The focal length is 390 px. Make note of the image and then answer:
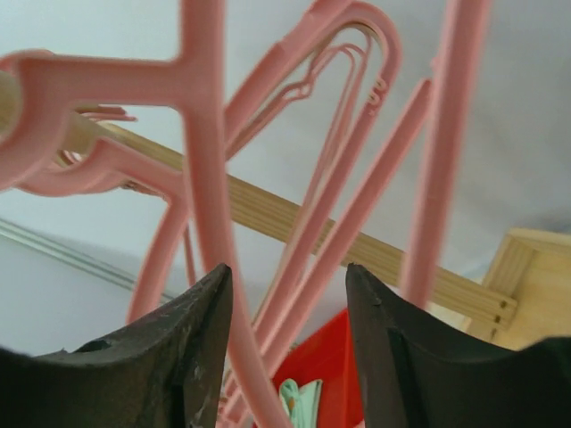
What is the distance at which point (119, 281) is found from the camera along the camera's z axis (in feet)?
3.36

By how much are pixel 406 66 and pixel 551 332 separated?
0.37 metres

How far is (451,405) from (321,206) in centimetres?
25.5

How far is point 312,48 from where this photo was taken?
12.06 inches

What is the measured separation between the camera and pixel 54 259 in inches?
39.10

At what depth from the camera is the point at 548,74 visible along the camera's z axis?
399mm

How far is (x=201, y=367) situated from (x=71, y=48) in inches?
22.98

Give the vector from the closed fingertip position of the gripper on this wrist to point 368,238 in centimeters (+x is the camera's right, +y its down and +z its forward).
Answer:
(9.8, 0.9, 32.0)

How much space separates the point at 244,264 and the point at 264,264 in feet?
0.16

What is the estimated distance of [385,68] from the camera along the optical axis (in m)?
0.33

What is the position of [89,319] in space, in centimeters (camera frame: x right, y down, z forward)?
(-48.2, 26.1, 96.6)

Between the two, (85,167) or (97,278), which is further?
(97,278)

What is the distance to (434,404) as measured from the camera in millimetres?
59

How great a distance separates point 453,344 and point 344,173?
24.7 cm

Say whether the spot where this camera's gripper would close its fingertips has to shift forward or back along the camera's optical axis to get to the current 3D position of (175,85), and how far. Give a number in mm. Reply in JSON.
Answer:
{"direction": "forward", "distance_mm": 34}

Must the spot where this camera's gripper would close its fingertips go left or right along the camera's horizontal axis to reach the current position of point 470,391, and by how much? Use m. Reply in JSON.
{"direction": "right", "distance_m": 0.021}

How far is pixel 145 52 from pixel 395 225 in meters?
0.46

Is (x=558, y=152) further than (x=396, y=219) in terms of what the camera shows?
No

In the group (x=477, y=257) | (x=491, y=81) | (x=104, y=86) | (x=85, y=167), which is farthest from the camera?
(x=477, y=257)

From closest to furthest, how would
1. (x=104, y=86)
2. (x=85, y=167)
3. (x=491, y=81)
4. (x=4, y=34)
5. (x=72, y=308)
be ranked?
1. (x=104, y=86)
2. (x=85, y=167)
3. (x=491, y=81)
4. (x=4, y=34)
5. (x=72, y=308)

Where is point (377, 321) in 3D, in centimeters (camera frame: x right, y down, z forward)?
(2.2, 2.6, 9.2)

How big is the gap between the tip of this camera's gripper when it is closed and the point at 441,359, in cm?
9.5

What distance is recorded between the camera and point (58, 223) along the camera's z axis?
917mm

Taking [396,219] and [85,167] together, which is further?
[396,219]

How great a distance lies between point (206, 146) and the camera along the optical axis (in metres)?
0.19

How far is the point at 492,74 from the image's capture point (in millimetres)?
418

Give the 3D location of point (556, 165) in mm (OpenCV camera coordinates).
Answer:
(349, -63, 476)
